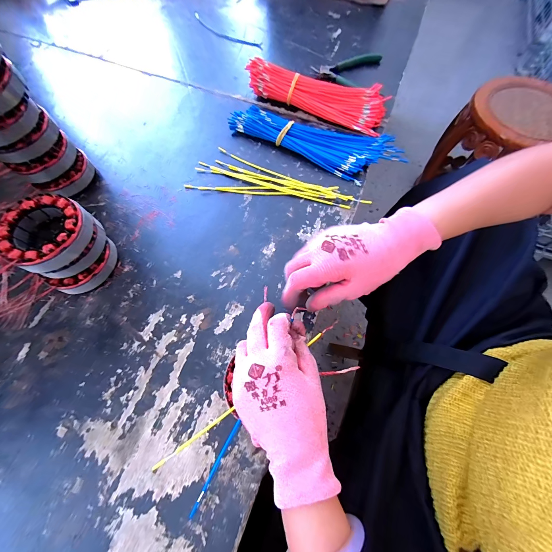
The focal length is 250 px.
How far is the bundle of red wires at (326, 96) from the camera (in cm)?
45.7
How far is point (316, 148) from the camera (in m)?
0.408
